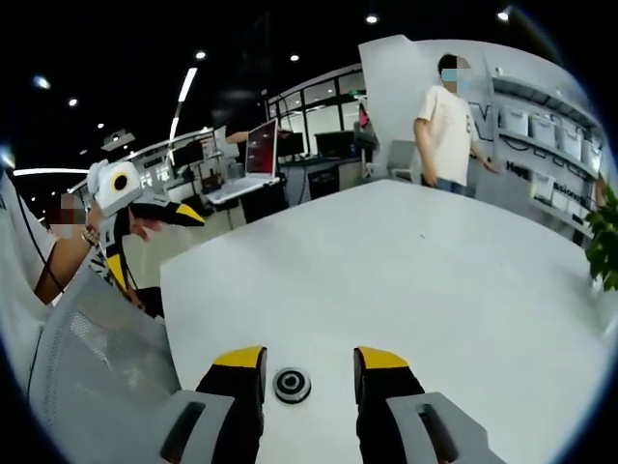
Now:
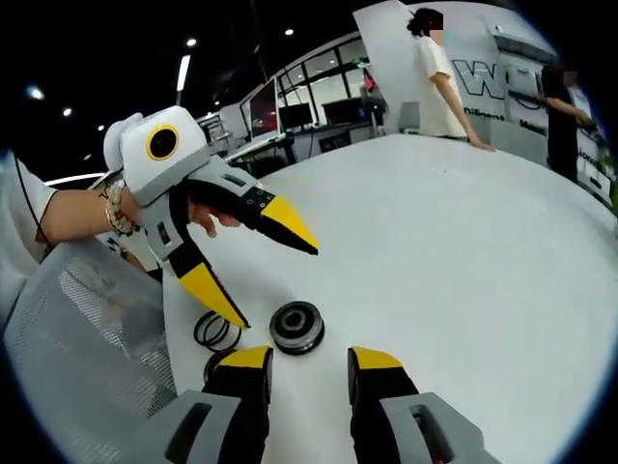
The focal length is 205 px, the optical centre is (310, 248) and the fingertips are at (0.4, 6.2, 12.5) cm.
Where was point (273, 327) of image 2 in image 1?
[275, 383]
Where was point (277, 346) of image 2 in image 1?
[277, 396]
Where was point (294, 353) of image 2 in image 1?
[289, 401]
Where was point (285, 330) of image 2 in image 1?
[284, 388]
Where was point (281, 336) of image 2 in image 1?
[281, 391]
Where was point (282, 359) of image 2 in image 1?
[281, 405]
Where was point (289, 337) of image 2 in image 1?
[287, 393]
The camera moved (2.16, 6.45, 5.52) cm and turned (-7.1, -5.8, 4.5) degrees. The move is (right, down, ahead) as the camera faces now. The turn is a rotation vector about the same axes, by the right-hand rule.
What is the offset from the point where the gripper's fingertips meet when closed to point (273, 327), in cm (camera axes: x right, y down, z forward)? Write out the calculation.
Same point in image 1: (275, 383)
Lens distortion: too large to triangulate
Depth ≈ 14.9 cm
Right of the camera ≈ -2.9 cm
Down from the camera ≈ 6.1 cm
From the fingertips = (right, down, depth) - fingertips = (-2.9, 6.1, 14.9) - (0.4, 6.2, 12.5) = (-3.3, -0.1, 2.4) cm
Between the fingers? no
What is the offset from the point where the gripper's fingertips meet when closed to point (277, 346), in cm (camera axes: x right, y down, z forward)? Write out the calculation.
Same point in image 1: (277, 396)
Lens distortion: too large to triangulate
Depth ≈ 14.7 cm
Right of the camera ≈ -2.6 cm
Down from the camera ≈ 7.7 cm
From the fingertips = (right, down, depth) - fingertips = (-2.6, 7.7, 14.7) - (0.4, 6.2, 12.5) = (-3.0, 1.5, 2.2) cm
Between the fingers? no
